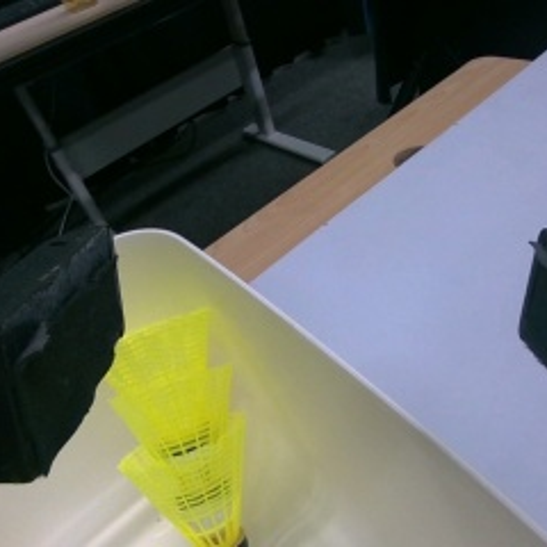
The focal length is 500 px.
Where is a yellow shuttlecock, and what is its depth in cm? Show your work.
Position in the image: (192, 482)
Endpoints: (131, 480), (242, 480)
Size in the image = 242 − 131 = 111 px
Physical size ≈ 5.4 cm
Distance = focal length × physical size ÷ size in the image = 500 × 5.4 ÷ 111 = 24.3 cm
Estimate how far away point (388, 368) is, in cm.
33.1
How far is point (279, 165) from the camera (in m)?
1.86
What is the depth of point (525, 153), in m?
0.47
